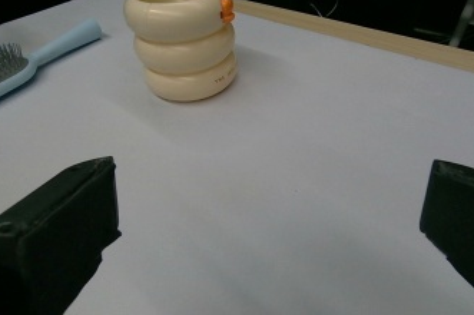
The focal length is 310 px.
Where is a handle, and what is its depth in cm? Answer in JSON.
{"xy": [85, 33], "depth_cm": 43.8}
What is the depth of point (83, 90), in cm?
36.2
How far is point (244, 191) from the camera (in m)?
0.24
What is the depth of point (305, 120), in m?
0.29
